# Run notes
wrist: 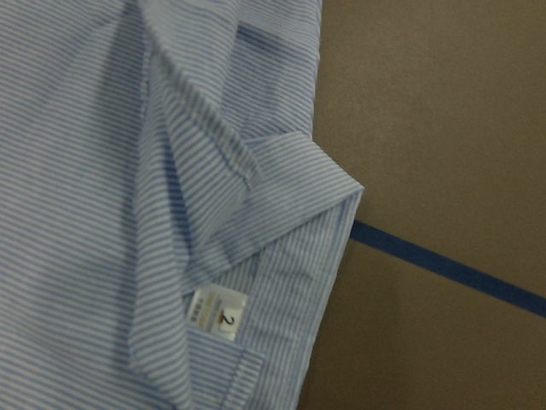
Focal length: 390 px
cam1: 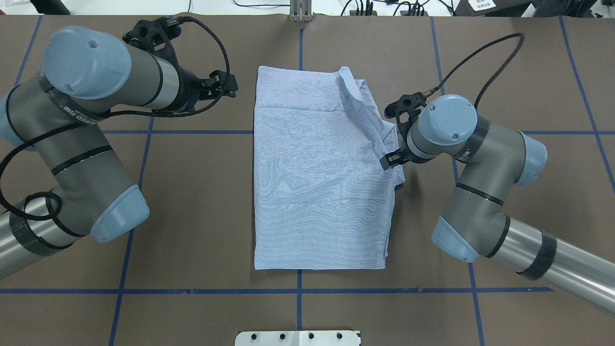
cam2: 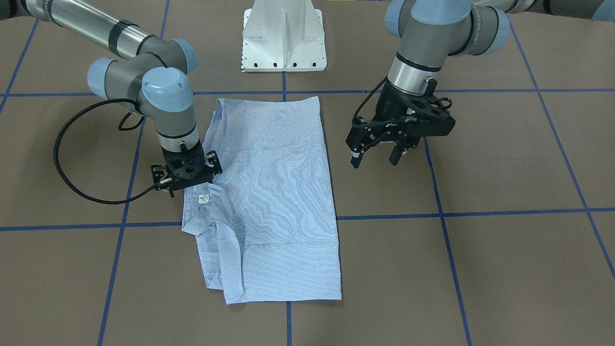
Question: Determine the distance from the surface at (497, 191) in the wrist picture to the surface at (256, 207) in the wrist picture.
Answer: 13.4 centimetres

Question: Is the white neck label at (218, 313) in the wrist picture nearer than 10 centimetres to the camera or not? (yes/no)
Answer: no

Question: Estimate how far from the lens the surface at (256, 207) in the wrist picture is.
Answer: 18.2 centimetres

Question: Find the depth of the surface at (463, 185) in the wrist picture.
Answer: 21.2 centimetres

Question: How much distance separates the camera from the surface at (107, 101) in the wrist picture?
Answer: 18.0 centimetres

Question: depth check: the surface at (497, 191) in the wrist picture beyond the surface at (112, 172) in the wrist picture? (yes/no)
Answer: yes

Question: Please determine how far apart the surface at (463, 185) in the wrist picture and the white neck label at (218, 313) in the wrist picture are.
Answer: 14.4 centimetres

